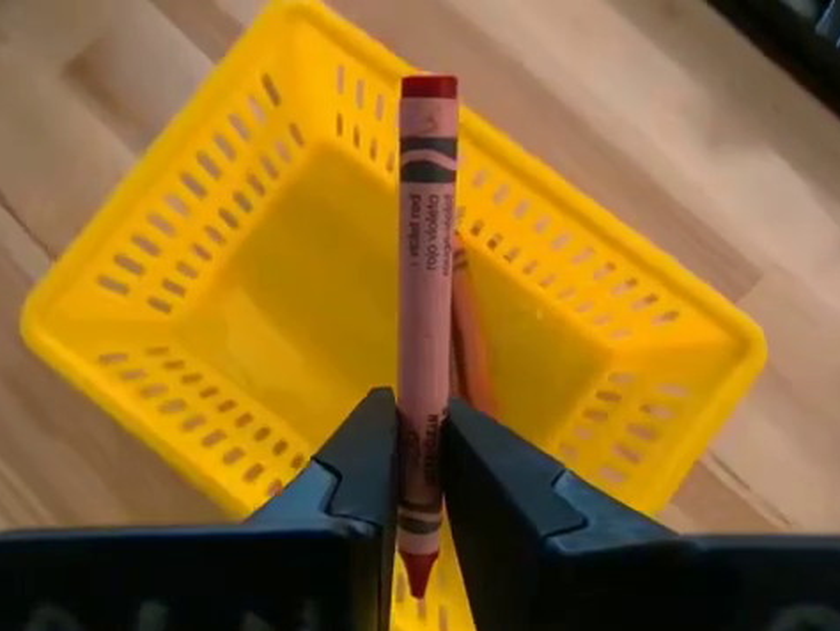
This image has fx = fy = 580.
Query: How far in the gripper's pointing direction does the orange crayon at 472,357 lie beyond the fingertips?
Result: Around 7.6 centimetres forward.
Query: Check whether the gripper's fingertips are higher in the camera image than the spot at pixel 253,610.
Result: Yes.
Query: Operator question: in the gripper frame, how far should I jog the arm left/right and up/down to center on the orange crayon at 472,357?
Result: Shift 2.0 centimetres right and 2.2 centimetres down.
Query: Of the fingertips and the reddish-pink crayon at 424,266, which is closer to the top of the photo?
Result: The reddish-pink crayon at 424,266 is nearer the top of the photo than the fingertips.
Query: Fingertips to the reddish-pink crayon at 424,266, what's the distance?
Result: approx 3.5 centimetres
